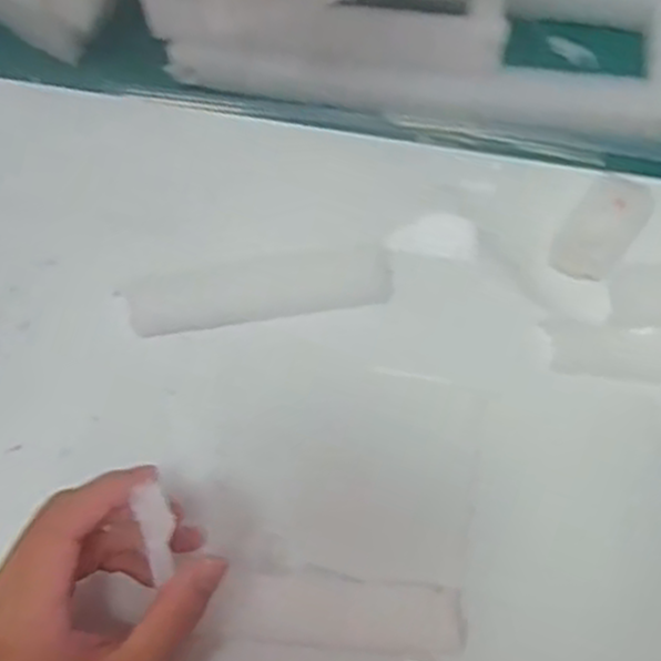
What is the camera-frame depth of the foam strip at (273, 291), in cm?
43.5
